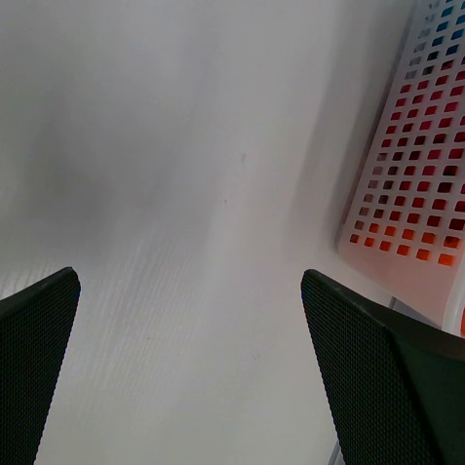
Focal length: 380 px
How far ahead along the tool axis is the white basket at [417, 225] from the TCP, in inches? 2.7
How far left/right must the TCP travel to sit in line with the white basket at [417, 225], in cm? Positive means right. +13.9
